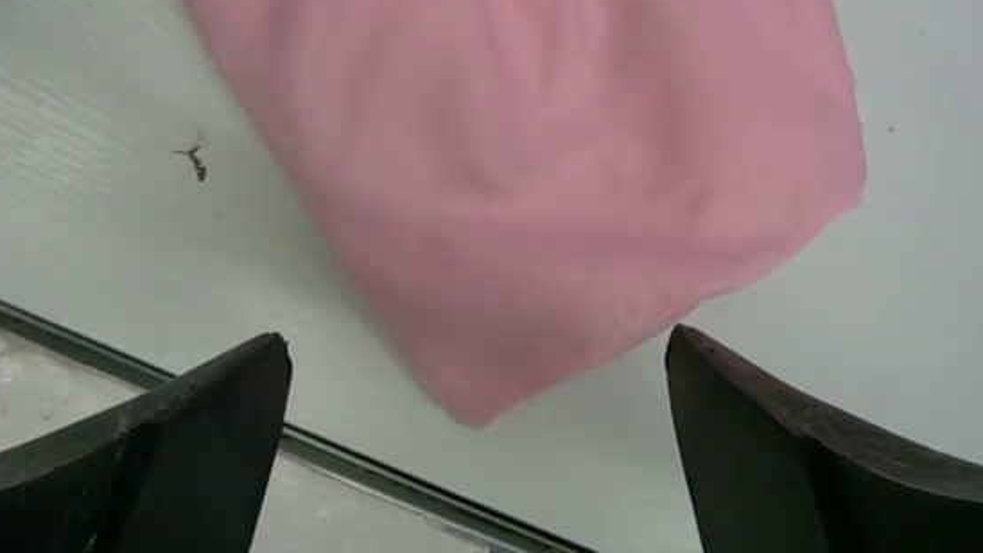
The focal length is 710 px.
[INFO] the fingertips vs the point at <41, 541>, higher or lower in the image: higher
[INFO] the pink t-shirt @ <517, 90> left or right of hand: right
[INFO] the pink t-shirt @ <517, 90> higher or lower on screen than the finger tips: higher
